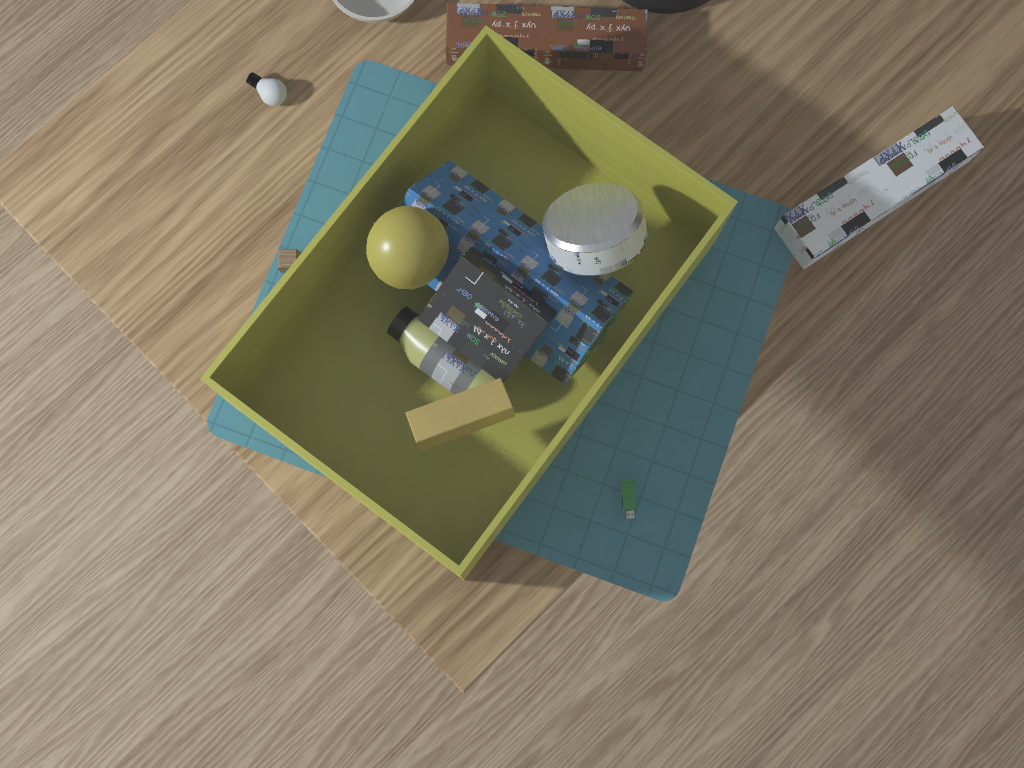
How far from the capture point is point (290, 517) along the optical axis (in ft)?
6.128

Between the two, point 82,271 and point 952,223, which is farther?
point 952,223

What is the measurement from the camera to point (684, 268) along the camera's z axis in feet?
3.332

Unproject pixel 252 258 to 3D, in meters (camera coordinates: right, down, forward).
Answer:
(-0.237, -0.115, 1.137)

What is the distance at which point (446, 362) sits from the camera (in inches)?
42.18

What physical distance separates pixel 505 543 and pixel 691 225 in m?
0.330

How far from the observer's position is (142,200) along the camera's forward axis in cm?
114.6

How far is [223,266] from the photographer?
3.724 feet

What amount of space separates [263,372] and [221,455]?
2.655 feet

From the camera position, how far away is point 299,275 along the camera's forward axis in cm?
102.8

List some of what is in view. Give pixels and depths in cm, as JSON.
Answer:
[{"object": "plug", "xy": [628, 498], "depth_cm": 109.3}, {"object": "box", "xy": [555, 34], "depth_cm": 114.1}]

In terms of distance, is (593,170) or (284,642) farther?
(284,642)

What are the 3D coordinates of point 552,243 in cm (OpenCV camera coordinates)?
(3.3, -11.6, 102.8)

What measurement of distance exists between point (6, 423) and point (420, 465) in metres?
1.045

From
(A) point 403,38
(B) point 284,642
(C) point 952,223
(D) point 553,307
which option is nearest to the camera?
(D) point 553,307

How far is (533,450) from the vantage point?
1.104m

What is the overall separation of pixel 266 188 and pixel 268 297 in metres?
0.184

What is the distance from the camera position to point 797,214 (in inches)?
43.73
